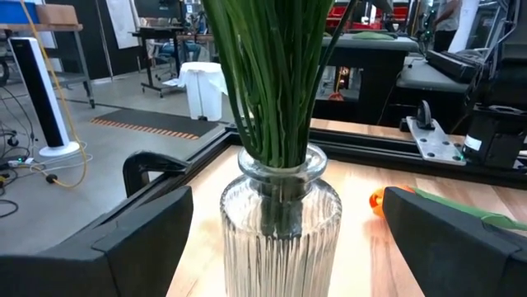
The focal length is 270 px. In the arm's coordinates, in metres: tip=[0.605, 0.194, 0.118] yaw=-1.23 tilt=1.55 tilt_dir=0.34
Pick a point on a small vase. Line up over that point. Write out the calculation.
Small vase: pixel (281, 205)
Going straight down, the gripper lands: below the picture
Error right in the picture: about -0.005 m
Error up in the picture: about -0.010 m (as if seen from straight overhead; perspective puts the point's pixel above the landing spot)
Picture right, in the arm's axes = (cos(yaw), sin(yaw)) = (cos(-1.23), sin(-1.23)) = (0.334, -0.942)
Picture up, in the arm's axes = (-sin(yaw), cos(yaw)) = (0.942, 0.334)
Move = error right * picture right + error up * picture up = -0.005 * (0.334, -0.942) + (-0.010) * (0.942, 0.334) = (-0.011, 0.001) m
New position = tip + move = (0.605, 0.194) + (-0.011, 0.001) = (0.594, 0.195) m
Distance to move = sqrt((-0.011)^2 + 0.001^2) = 0.011 m
Lined up to begin with (within 0.02 m)? 0.011 < 0.02, so yes
